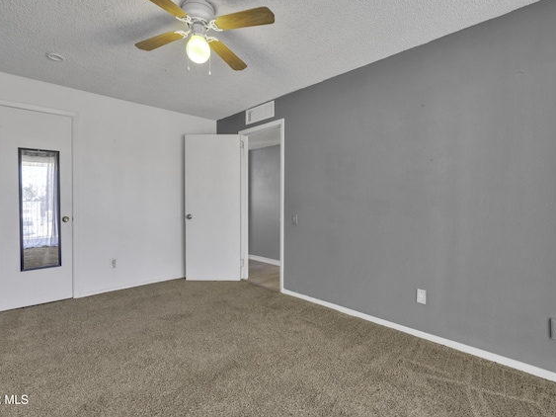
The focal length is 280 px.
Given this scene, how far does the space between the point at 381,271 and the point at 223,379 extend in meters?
1.66

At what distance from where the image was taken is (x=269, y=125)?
3757 millimetres

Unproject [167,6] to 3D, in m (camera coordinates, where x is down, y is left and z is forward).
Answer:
(-1.17, 0.64, 1.63)

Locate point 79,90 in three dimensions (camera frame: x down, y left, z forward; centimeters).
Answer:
(-142, 238, 338)

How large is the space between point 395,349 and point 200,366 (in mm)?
1496

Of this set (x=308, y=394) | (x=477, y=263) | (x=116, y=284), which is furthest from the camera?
(x=116, y=284)

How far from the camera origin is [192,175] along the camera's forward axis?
13.7ft

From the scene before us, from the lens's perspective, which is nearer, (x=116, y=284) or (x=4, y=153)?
(x=4, y=153)

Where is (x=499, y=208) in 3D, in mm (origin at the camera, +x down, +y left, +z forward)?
(-4, -1582, 2048)

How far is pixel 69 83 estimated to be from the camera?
125 inches

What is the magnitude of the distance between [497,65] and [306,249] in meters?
2.35

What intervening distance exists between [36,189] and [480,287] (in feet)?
14.5

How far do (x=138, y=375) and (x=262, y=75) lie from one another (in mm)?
2831

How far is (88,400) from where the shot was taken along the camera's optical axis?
1658mm

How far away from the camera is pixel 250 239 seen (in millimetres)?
6145

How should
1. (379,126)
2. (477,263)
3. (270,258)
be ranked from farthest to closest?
(270,258) > (379,126) > (477,263)

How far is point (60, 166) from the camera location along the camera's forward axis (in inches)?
129

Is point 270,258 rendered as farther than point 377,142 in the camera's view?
Yes

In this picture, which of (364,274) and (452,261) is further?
(364,274)

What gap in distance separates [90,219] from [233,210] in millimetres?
1802

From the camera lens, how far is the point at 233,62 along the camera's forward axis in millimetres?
2225

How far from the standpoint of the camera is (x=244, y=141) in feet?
13.8

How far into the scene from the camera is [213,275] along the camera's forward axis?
13.7ft
